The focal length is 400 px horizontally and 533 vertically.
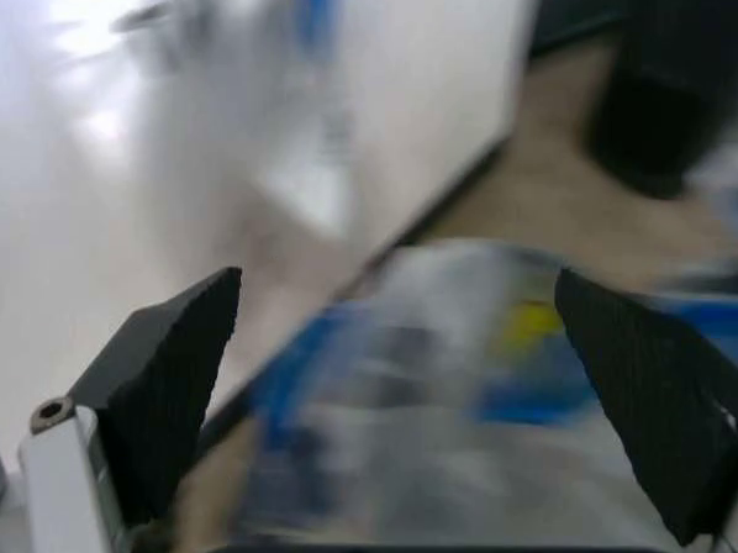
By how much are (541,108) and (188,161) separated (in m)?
0.860

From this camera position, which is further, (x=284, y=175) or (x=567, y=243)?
(x=567, y=243)

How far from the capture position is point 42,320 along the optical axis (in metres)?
0.336

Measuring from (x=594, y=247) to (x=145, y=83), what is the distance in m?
0.724

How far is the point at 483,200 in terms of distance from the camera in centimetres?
79.3

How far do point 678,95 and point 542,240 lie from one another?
0.889ft

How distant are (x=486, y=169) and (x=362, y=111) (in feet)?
1.332

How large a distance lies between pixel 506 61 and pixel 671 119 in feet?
0.969

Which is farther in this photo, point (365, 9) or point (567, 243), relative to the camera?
point (567, 243)

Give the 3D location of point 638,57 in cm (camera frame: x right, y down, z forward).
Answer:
(46.3, -28.2, 69.1)

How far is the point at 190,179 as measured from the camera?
289 millimetres

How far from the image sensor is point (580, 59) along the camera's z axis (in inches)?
39.85

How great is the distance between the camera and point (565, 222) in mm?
754

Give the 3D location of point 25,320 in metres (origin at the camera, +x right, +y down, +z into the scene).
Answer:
(-0.287, 0.027, 0.326)

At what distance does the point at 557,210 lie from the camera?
0.772m

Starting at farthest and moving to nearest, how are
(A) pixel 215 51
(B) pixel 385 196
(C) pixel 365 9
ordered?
(B) pixel 385 196 > (C) pixel 365 9 > (A) pixel 215 51

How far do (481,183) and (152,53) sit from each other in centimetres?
67.8

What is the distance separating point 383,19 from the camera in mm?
451

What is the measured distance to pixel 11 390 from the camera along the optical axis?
0.344 meters

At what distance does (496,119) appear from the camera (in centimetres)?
75.6

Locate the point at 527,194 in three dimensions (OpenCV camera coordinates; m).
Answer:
(0.314, -0.122, 0.796)

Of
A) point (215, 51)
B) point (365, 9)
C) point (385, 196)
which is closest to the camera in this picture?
point (215, 51)

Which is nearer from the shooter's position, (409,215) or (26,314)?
(26,314)
